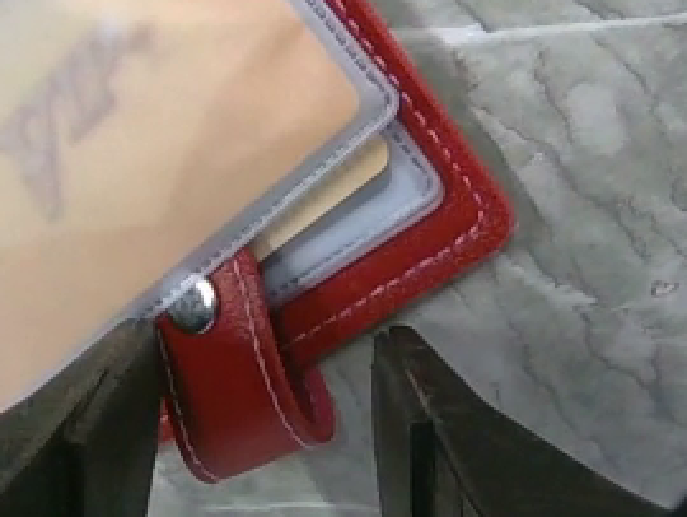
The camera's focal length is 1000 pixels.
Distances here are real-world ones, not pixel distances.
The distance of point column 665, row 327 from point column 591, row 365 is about 0.5 inches.
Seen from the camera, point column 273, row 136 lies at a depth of 5.1 inches.
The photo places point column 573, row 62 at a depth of 5.2 inches.
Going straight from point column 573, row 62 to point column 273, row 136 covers 1.6 inches.
